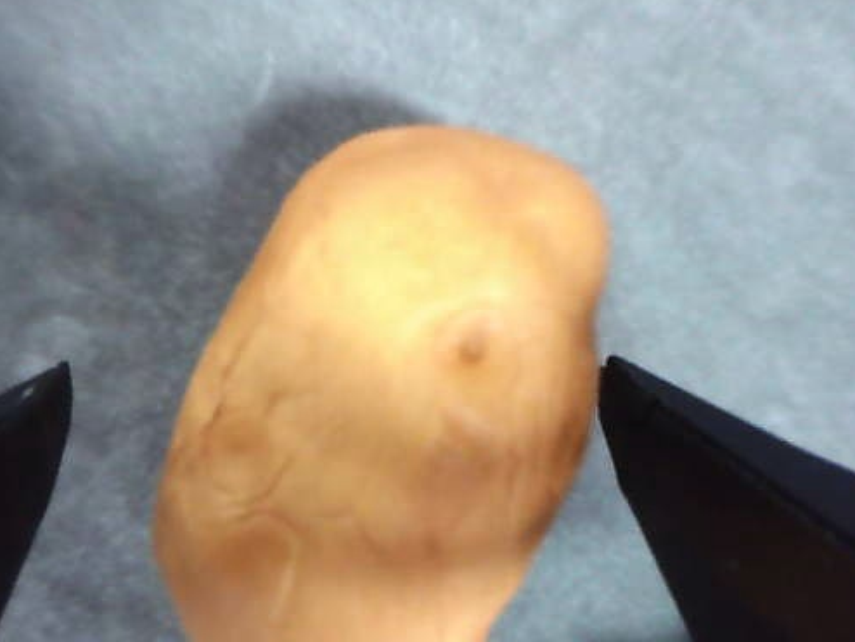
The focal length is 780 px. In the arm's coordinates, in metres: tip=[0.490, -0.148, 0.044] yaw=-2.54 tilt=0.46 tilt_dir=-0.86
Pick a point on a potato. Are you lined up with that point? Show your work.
Potato: at (386, 412)
Spot straight below the gripper: (336, 387)
Gap right in the picture ≈ 0.009 m
Gap up in the picture ≈ -0.001 m
Picture right, in the arm's axes = (cos(yaw), sin(yaw)) = (cos(-2.54), sin(-2.54)) = (-0.824, -0.566)
Picture up, in the arm's axes = (-sin(yaw), cos(yaw)) = (0.566, -0.824)
Move = gap right × picture right + gap up × picture up = 0.009 × (-0.824, -0.566) + (-0.001) × (0.566, -0.824) = (-0.008, -0.004) m
New position = tip + move = (0.490, -0.148) + (-0.008, -0.004) = (0.482, -0.152) m
Length of the move = √((-0.008)² + (-0.004)²) = 0.009 m
Lined up (within 0.02 m)? 0.009 < 0.02, so yes
